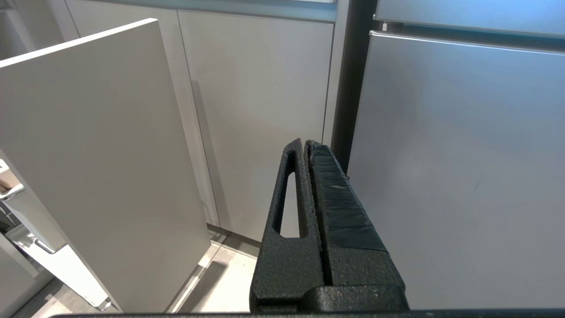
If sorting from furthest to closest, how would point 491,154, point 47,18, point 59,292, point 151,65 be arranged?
point 59,292 > point 47,18 > point 151,65 > point 491,154

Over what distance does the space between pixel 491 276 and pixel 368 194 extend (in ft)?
0.851

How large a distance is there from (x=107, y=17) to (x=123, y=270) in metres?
0.537

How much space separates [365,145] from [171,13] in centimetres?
43.8

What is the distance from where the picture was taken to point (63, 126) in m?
0.397

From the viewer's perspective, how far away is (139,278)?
62.7 centimetres

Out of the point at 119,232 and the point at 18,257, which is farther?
the point at 18,257

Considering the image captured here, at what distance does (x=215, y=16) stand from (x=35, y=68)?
28.1 centimetres

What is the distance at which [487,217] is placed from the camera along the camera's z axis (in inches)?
17.24

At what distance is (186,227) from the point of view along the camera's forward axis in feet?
2.477

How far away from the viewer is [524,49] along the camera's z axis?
31.1 cm

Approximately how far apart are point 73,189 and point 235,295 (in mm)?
583

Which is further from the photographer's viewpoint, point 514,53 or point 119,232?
point 119,232

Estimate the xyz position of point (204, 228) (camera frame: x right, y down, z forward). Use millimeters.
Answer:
(-231, 200, 842)

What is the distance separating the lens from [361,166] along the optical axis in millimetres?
475

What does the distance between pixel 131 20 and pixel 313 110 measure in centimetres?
42.1

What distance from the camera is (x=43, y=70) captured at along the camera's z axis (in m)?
0.358

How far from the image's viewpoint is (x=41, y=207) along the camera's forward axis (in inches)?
16.03

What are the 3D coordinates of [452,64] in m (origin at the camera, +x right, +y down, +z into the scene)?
(0.205, -0.116, 0.341)

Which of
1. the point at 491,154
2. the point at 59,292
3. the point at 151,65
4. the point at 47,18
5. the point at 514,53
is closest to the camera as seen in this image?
the point at 514,53

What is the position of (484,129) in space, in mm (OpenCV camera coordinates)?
(265, -40, 369)

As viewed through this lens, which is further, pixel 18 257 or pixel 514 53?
pixel 18 257

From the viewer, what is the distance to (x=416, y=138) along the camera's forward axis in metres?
0.413
